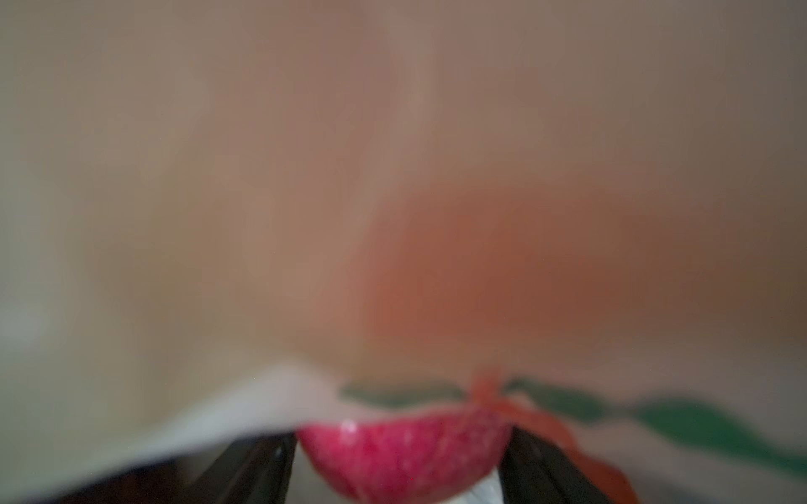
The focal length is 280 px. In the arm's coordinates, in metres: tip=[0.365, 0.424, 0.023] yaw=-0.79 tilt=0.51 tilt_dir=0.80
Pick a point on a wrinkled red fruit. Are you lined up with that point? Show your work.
Wrinkled red fruit: pixel (410, 460)
Spot straight below the gripper: (397, 408)
Offset right in the picture ≈ 0.004 m
Offset up in the picture ≈ 0.004 m
Picture right, in the arm's axes = (cos(yaw), sin(yaw)) = (cos(-0.79), sin(-0.79)) = (0.704, -0.710)
Picture up, in the arm's axes = (-sin(yaw), cos(yaw)) = (0.710, 0.704)
Move = offset right · picture right + offset up · picture up = 0.004 · (0.704, -0.710) + 0.004 · (0.710, 0.704) = (0.006, 0.000) m
Goal = tip + move = (0.365, 0.424) + (0.006, 0.000) = (0.371, 0.424) m
Length of the move = √(0.006² + 0.000²) = 0.006 m
Lined up (within 0.02 m)? 0.006 < 0.02, so yes
